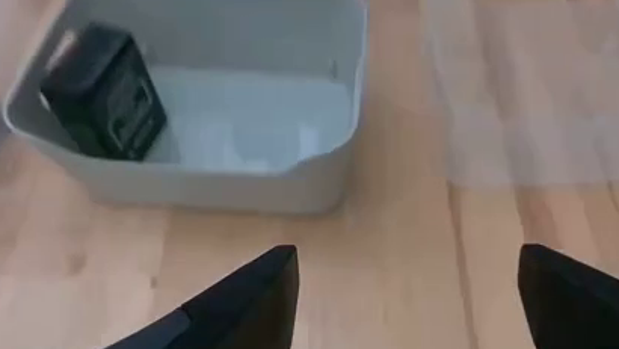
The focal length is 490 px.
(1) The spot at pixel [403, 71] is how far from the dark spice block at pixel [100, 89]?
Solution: Straight line: 22.4 centimetres.
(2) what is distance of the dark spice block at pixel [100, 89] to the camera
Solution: I'd say 28.9 centimetres.
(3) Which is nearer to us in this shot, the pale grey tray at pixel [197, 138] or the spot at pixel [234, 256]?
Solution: The closer one is the spot at pixel [234, 256].
